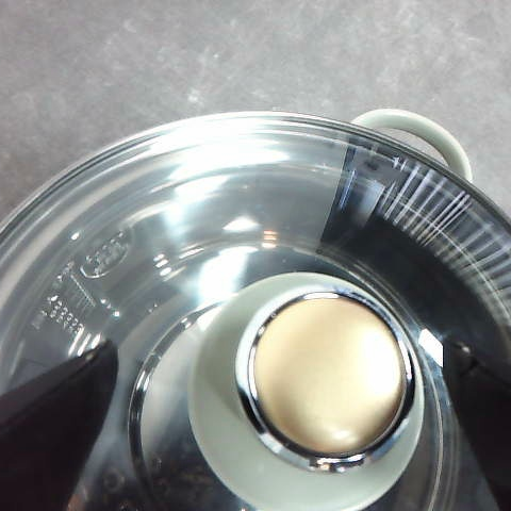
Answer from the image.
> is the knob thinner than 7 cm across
Yes
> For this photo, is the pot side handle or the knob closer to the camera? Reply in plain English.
When the pot side handle and the knob are compared by distance to the camera, the closer is the knob.
